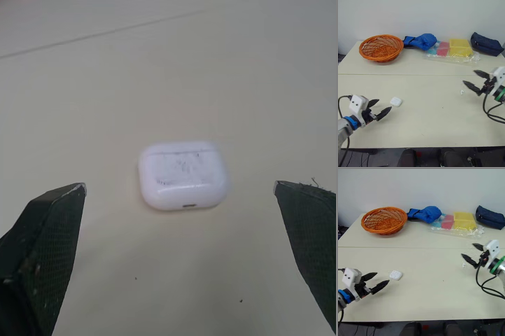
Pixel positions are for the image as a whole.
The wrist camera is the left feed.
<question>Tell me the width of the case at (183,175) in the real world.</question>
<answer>2.0 inches.</answer>
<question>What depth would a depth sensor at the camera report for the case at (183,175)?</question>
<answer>6.1 inches.</answer>
